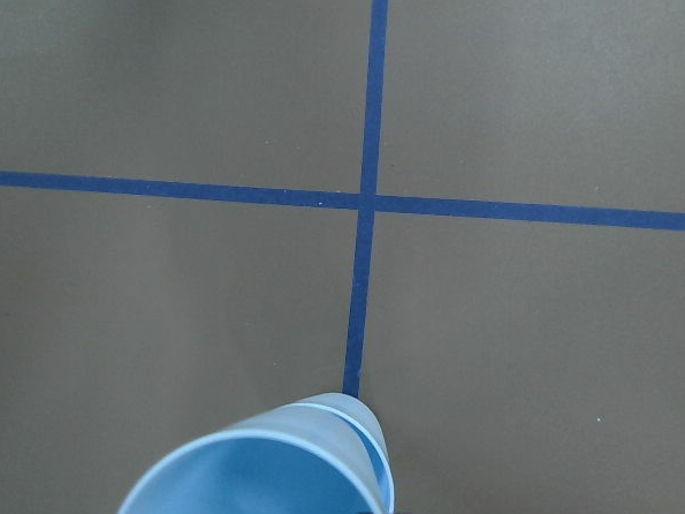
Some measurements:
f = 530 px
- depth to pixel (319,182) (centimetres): 32.9
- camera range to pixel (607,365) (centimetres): 29.9
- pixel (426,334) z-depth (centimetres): 31.4
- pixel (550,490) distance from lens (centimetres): 29.9
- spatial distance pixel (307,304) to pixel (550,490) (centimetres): 17.4
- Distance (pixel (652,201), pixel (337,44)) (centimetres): 20.8
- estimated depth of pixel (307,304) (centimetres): 32.5
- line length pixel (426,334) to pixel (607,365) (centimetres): 10.1
